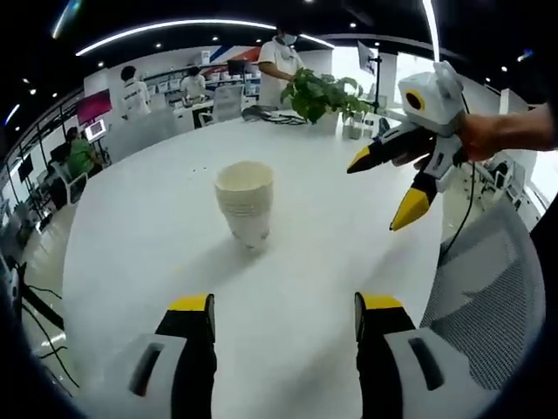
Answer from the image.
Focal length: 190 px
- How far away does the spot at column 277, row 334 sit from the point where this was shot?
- The depth is 0.176 m.
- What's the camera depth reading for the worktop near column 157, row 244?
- Estimated at 0.274 m.
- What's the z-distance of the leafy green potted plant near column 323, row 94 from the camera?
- Looks like 0.615 m.
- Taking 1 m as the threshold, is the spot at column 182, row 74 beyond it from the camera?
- yes
